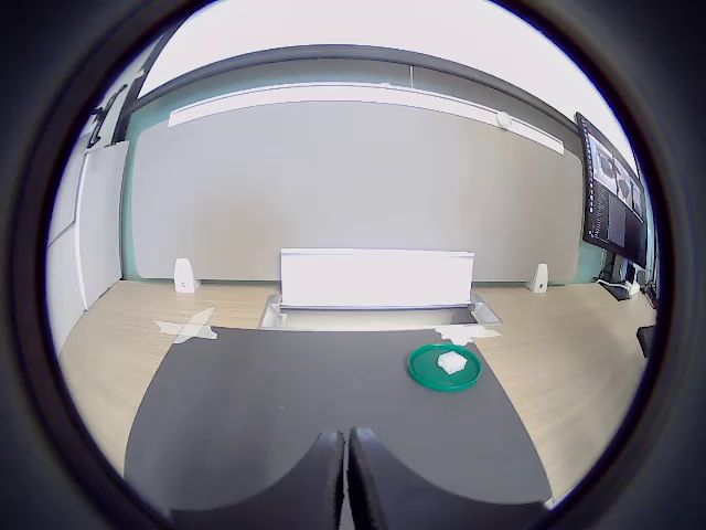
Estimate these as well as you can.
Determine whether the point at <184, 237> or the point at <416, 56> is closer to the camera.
the point at <416, 56>

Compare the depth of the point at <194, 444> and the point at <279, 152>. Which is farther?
the point at <279, 152>

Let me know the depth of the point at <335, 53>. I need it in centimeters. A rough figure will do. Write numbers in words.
thirty-seven centimetres

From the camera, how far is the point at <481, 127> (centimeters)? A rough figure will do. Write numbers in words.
forty-two centimetres

